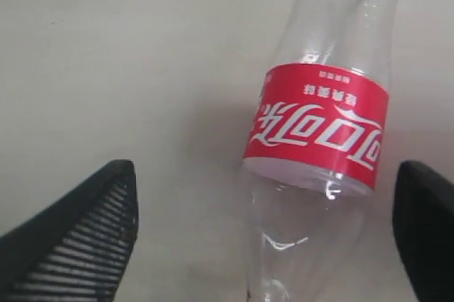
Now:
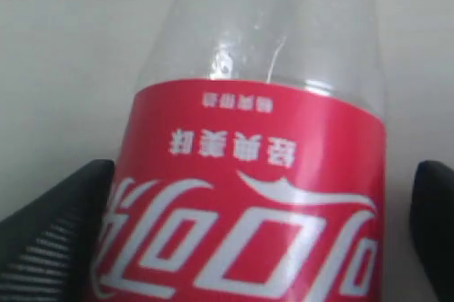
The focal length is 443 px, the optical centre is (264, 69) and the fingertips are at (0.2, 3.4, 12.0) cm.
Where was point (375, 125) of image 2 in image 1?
[385, 95]
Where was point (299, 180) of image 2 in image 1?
[356, 112]
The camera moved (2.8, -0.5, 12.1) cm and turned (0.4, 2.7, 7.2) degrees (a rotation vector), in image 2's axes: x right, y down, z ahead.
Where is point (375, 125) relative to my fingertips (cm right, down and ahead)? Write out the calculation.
Same point in image 1: (385, 95)
Lens distortion: small
Without the rotation = (385, 95) rotated by (-0.4, -2.7, -7.2) degrees = (365, 84)
Parallax in y = 84 - 125 = -41 px
Pixels from centre = 84 - 69 = 15 px
Depth = (focal length * move down - pixels from centre * move ahead) / parallax = (443 * (-0.5) - 15 * 12.1) / (-41) = (-221.5 - 181.5) / (-41) = -403 / (-41) = 9.8 cm
Right of the camera = (x - centre x) * depth / focal length = (375 - 264) * 9.8 / 443 = 2.5 cm
Down from the camera = (y - centre y) * depth / focal length = (125 - 69) * 9.8 / 443 = 1.2 cm
Offset = (right, down, depth) - fingertips = (2.5, 1.2, 9.8) - (0.2, 3.4, 12.0) = (2.3, -2.2, -2.2) cm
Between the fingers? no
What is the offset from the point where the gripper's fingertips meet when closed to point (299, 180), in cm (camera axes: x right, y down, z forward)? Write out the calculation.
Same point in image 1: (356, 112)
Lens distortion: small
Without the rotation = (356, 112) rotated by (-0.4, -2.7, -7.2) degrees = (339, 104)
Parallax in y = 104 - 180 = -76 px
Pixels from centre = 104 - 69 = 35 px
Depth = (focal length * move down - pixels from centre * move ahead) / parallax = (443 * (-0.5) - 35 * 12.1) / (-76) = (-221.5 - 423.5) / (-76) = -645 / (-76) = 8.5 cm
Right of the camera = (x - centre x) * depth / focal length = (299 - 264) * 8.5 / 443 = 0.7 cm
Down from the camera = (y - centre y) * depth / focal length = (180 - 69) * 8.5 / 443 = 2.1 cm
Offset = (right, down, depth) - fingertips = (0.7, 2.1, 8.5) - (0.2, 3.4, 12.0) = (0.5, -1.3, -3.5) cm
Between the fingers? no
